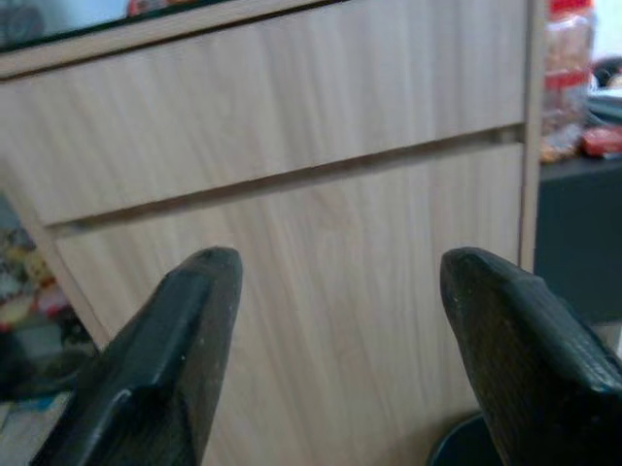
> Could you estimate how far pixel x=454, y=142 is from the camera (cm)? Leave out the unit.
41.7
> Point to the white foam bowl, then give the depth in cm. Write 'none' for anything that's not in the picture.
none
